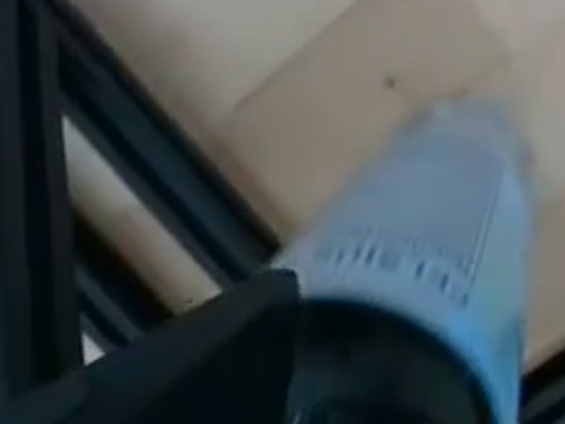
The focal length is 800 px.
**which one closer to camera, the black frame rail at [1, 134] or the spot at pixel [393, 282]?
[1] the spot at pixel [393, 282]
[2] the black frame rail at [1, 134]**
[1] the spot at pixel [393, 282]

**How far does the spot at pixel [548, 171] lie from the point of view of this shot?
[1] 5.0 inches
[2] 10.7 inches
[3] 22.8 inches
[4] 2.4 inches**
[2] 10.7 inches

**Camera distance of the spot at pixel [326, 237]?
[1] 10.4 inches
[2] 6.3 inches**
[2] 6.3 inches

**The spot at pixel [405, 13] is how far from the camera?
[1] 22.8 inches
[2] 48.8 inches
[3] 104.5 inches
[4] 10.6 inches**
[4] 10.6 inches

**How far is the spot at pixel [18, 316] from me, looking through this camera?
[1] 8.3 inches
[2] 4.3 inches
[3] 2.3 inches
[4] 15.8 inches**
[1] 8.3 inches

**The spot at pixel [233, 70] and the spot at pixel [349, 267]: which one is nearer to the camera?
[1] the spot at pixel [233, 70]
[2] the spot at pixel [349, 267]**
[2] the spot at pixel [349, 267]

